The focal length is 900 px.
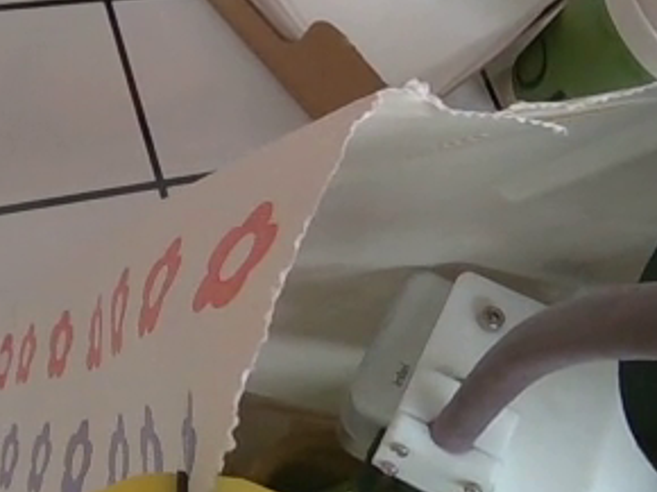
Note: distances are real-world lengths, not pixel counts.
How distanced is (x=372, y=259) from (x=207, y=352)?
10.1cm

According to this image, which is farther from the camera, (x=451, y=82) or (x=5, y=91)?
(x=451, y=82)

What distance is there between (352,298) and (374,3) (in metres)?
0.251

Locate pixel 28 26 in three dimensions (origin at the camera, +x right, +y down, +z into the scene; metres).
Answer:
(-0.140, -0.103, 0.398)

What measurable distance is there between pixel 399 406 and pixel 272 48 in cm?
28.3

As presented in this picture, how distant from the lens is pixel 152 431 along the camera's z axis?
11.2 centimetres

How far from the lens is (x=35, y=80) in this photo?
15.40 inches

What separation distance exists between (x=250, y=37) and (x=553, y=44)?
148mm

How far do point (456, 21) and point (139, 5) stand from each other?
0.511ft

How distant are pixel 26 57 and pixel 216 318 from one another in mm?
324

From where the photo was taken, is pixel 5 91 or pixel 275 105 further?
pixel 275 105

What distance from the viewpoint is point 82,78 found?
40.2cm

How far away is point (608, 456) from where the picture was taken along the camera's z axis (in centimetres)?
18.7

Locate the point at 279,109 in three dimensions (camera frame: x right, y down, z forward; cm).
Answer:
(-2.5, -6.7, 44.2)

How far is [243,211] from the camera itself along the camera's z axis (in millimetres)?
119

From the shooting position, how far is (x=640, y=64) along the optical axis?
1.365ft

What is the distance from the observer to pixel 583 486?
18.3cm

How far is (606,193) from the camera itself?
0.184 meters

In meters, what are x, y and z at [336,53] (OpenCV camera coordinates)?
(0.003, -0.087, 0.407)

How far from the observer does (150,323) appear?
0.127 m
